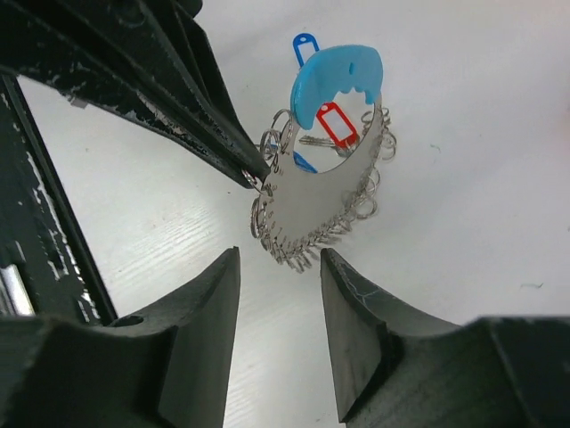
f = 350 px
Range to the surface at (183, 316)? Approx. 7.7 cm.
What's the distance to the surface at (45, 204) from the camera position? Approx. 30.7 cm.
Estimate the distance that separates the surface at (411, 300) and the surface at (411, 43). Approx. 23.4 cm.
What's the depth of the surface at (346, 380) in this frame? Approx. 8.9 cm.
So how far away from us is the surface at (113, 179) in this picture? Approx. 30.9 cm.
The surface at (411, 300) or the surface at (411, 43): which one is nearer the camera? The surface at (411, 300).
